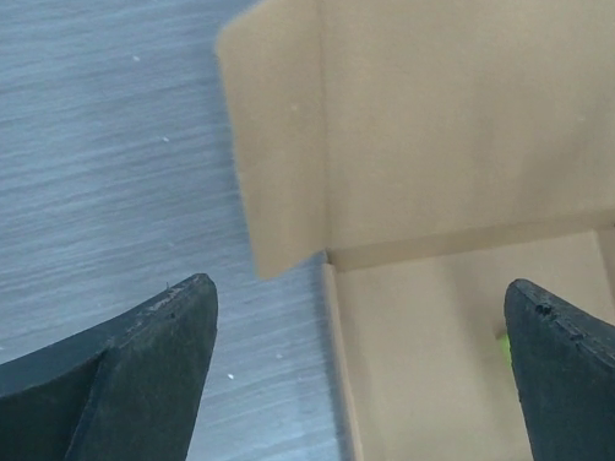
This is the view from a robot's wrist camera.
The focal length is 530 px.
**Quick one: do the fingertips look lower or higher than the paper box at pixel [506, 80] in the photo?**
lower

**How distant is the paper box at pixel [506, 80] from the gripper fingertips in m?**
approx. 0.182 metres

